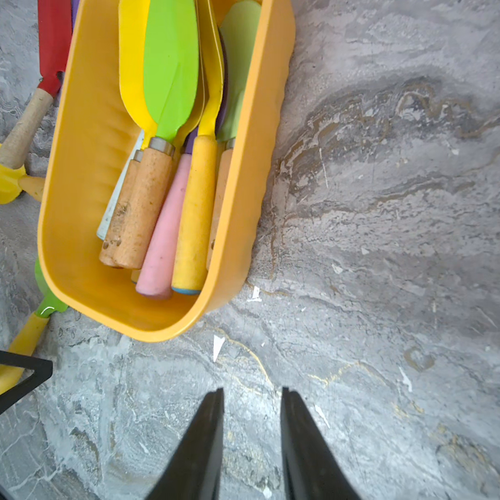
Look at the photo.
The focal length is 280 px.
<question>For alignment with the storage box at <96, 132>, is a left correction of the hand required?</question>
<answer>Yes</answer>
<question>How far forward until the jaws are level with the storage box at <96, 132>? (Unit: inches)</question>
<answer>7.2</answer>
